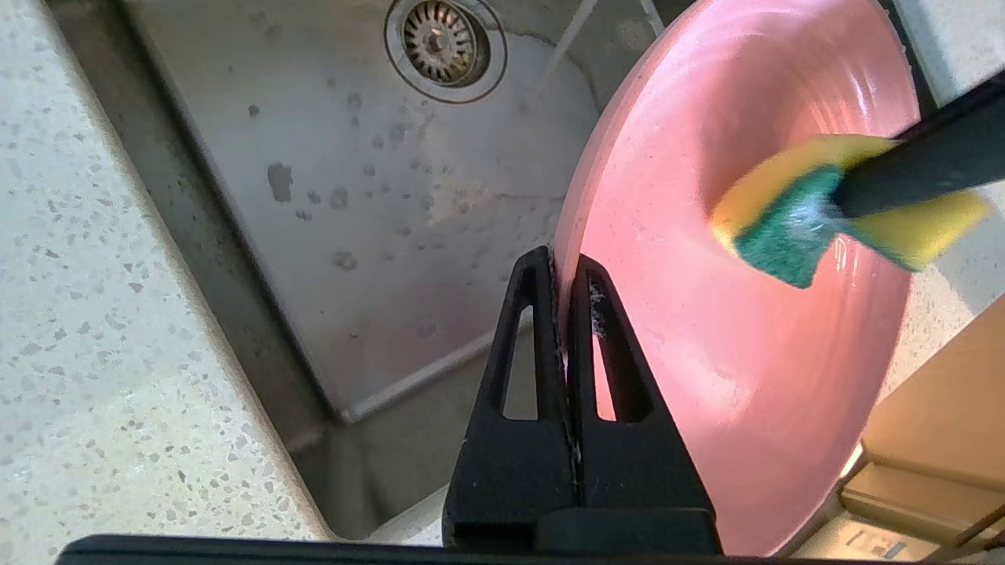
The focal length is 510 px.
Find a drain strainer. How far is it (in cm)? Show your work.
Pixel: (444, 40)
Opposite edges: (388, 51), (505, 51)
Span in pixels = 505 - 388 = 117 px
True span ~ 10.7 cm
Depth = focal length * true span / span in pixels = 510 * 10.7 / 117 = 46.6 cm
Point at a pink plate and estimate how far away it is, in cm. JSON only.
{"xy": [783, 366], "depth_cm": 21.3}
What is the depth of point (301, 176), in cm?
39.3
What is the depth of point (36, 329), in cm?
17.9
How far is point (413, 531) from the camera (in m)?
0.212
